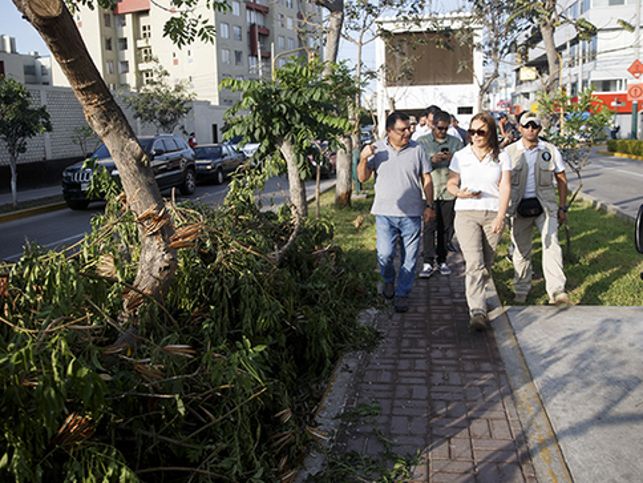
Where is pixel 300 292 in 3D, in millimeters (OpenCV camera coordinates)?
(-174, 426, 5168)

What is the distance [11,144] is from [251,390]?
46.8 ft

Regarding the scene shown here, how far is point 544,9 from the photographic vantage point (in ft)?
39.0

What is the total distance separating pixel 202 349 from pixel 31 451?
130 cm

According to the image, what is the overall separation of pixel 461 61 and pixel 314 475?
574 inches

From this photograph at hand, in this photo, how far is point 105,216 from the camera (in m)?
4.83

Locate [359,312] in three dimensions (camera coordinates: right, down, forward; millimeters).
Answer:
(373, 693, 6031)

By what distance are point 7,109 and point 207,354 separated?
1361 cm

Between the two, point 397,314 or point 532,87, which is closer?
point 397,314

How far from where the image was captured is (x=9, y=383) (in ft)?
7.26

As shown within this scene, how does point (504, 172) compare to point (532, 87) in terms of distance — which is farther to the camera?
point (532, 87)

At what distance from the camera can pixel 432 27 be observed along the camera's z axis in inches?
627

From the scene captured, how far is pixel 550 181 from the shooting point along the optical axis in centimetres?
632

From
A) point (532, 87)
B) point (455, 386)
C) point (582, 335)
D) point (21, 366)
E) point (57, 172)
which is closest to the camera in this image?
point (21, 366)

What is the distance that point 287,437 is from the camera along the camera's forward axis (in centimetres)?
335

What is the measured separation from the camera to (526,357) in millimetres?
4850

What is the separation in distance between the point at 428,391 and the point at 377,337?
115cm

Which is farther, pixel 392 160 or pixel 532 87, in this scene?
pixel 532 87

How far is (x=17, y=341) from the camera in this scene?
7.74 feet

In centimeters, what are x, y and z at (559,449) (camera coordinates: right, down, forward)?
(136, 119, 350)

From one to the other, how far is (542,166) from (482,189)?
3.42 ft

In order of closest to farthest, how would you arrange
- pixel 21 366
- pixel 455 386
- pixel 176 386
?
pixel 21 366, pixel 176 386, pixel 455 386

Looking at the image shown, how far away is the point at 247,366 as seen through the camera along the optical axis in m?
3.07
